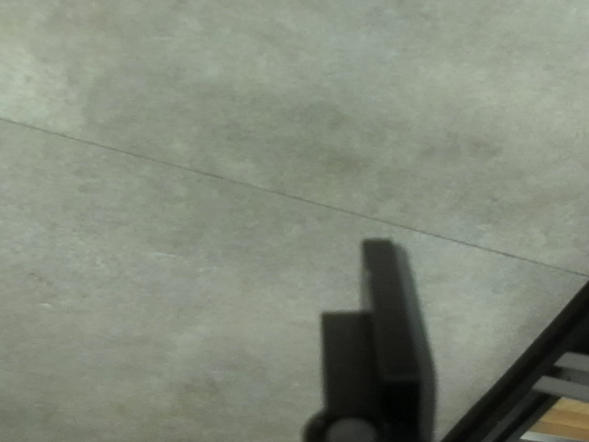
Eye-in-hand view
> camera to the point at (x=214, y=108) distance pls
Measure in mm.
The point at (x=214, y=108) sits about 299 mm away.
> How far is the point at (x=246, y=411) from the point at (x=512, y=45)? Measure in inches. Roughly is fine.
I get 9 in.
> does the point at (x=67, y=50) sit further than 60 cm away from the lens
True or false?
False
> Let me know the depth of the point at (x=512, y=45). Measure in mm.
Roughly 291 mm.
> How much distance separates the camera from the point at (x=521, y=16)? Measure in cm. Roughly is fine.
28 cm.
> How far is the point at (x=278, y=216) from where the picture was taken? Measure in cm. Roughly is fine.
About 34 cm from the camera.
